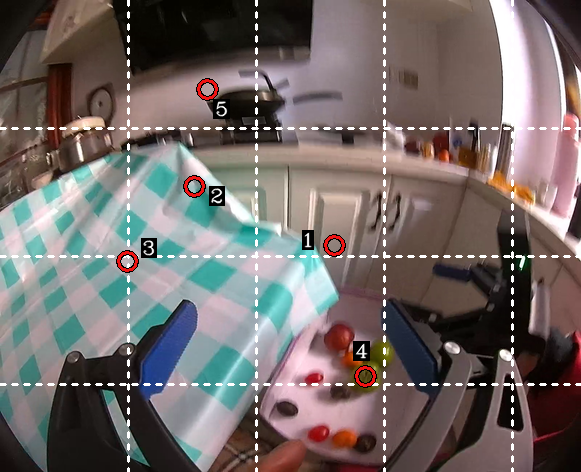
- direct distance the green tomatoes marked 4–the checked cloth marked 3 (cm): 46
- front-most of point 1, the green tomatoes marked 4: green tomatoes marked 4
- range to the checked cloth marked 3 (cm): 31
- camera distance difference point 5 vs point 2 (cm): 50
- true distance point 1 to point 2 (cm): 45
